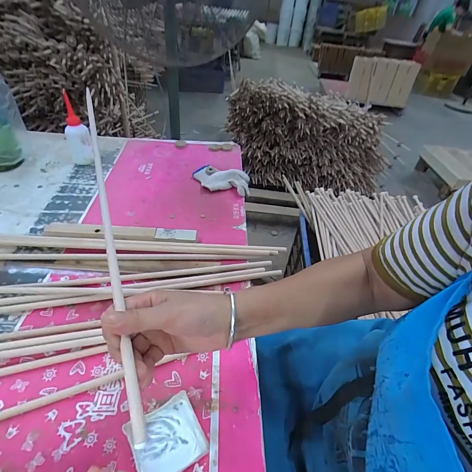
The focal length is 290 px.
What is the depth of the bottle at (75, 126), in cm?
73.6
